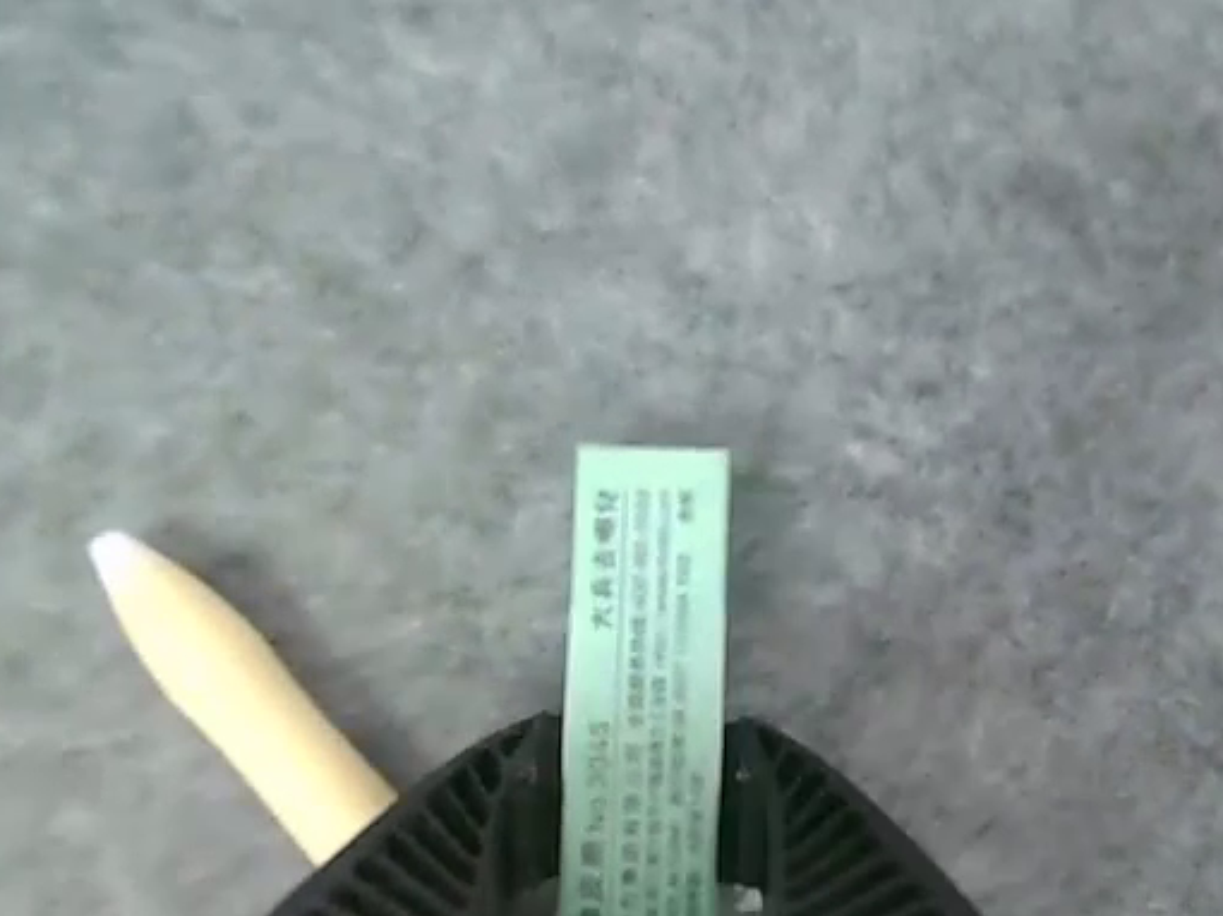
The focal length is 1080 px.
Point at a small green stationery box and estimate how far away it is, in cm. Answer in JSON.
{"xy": [646, 722], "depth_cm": 11.7}
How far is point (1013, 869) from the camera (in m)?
0.135
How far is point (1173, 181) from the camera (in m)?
0.142
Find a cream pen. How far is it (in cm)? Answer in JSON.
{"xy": [224, 684], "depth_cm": 11.6}
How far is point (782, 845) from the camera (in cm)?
10.8
